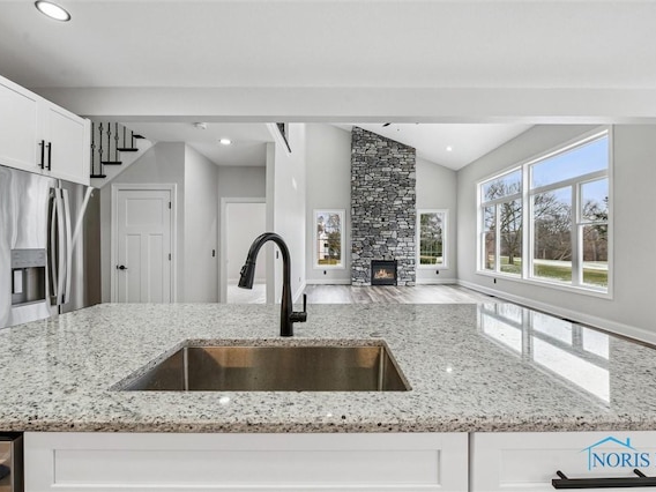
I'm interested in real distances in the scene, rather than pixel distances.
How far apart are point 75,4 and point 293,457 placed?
8.99 feet

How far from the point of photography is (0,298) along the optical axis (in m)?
2.19

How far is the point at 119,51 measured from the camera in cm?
265

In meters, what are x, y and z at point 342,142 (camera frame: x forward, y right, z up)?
(9.93, 0.42, 2.92)

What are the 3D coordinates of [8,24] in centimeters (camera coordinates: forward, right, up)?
(233, -204, 141)

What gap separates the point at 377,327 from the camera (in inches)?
50.7

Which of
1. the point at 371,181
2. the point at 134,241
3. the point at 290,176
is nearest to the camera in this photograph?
the point at 134,241

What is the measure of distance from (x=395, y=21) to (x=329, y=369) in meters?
2.17

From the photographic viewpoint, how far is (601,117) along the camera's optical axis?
3.17 metres

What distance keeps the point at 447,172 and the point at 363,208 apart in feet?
8.75

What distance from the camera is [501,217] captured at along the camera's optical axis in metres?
7.58

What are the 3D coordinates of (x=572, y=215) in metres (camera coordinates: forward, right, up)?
(5.28, 3.76, 0.47)

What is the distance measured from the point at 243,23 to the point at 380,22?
2.91 ft

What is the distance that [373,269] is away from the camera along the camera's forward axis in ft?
31.2

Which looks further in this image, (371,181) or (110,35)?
(371,181)

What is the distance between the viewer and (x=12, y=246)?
227 centimetres

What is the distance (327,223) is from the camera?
9976mm

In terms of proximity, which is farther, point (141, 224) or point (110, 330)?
point (141, 224)

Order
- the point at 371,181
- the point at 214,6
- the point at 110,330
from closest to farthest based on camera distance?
1. the point at 110,330
2. the point at 214,6
3. the point at 371,181

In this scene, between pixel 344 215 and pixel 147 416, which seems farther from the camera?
pixel 344 215

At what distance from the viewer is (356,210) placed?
959 centimetres

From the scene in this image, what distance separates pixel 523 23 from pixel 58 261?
360cm

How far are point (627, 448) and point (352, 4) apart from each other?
2.36 meters
